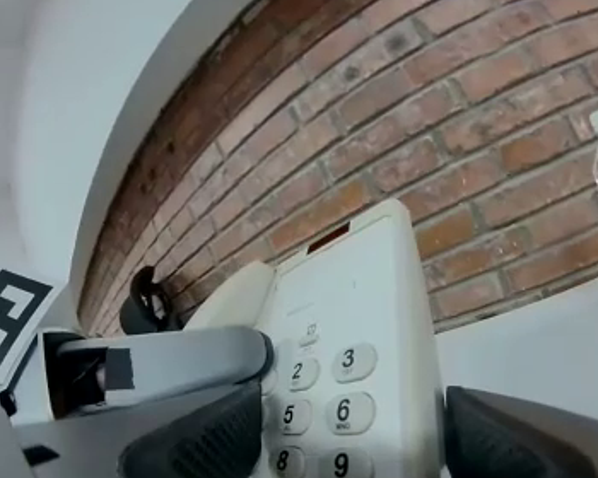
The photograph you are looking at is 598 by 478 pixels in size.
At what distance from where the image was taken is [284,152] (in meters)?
0.473

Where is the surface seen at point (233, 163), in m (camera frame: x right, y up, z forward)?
(-0.140, 0.159, 0.544)

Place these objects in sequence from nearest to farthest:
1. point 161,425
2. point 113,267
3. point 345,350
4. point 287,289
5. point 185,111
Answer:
point 161,425 → point 345,350 → point 287,289 → point 185,111 → point 113,267

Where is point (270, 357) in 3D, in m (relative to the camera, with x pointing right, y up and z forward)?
(-0.014, -0.052, 0.108)

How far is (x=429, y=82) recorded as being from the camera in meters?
0.320

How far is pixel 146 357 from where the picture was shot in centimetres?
9.7

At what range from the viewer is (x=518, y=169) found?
279mm

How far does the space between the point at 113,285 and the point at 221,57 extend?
1095mm

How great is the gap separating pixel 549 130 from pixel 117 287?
4.896 feet

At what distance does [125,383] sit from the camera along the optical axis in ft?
0.299

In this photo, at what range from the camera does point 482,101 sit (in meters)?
0.286

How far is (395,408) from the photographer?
6.1 cm

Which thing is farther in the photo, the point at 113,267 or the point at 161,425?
the point at 113,267

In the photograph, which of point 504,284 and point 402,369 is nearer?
point 402,369

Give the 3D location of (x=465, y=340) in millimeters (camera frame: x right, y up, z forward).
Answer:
(254, -157, 326)

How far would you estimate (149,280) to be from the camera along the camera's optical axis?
2.478 ft

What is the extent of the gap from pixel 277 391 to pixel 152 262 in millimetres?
873

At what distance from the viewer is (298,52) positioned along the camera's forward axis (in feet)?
1.359

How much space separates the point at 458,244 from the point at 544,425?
0.367 metres

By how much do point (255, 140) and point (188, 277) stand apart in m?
0.441

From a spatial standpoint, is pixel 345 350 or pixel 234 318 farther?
pixel 234 318

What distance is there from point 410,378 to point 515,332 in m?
0.347

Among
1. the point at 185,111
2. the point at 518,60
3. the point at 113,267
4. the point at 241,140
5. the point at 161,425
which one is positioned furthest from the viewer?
the point at 113,267
